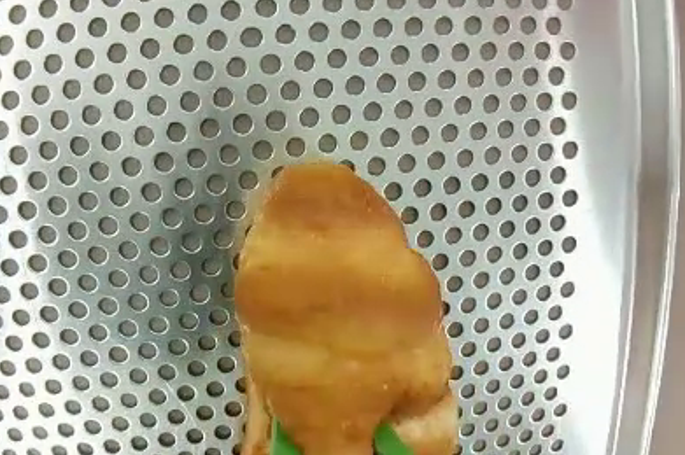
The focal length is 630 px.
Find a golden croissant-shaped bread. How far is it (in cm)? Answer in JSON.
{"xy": [338, 301], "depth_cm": 12.4}
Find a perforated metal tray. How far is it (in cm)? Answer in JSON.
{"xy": [42, 74], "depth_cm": 13.9}
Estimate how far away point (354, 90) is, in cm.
15.6
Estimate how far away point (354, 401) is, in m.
0.12
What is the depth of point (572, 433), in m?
0.20
